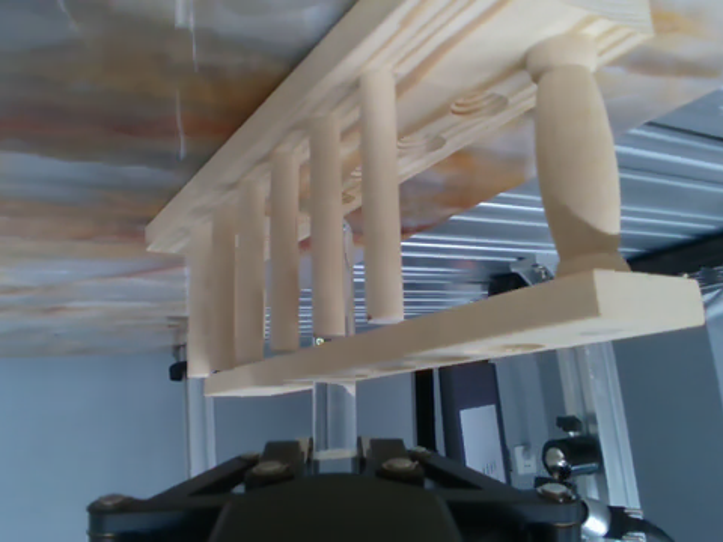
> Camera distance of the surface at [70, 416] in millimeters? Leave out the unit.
911
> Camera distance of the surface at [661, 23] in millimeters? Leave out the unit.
192
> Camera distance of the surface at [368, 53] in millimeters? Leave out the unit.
169
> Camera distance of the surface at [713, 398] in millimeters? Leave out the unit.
1709
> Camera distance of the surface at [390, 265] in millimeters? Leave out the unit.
170
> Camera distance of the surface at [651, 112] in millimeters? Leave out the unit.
254
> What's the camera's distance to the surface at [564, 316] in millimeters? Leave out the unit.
144
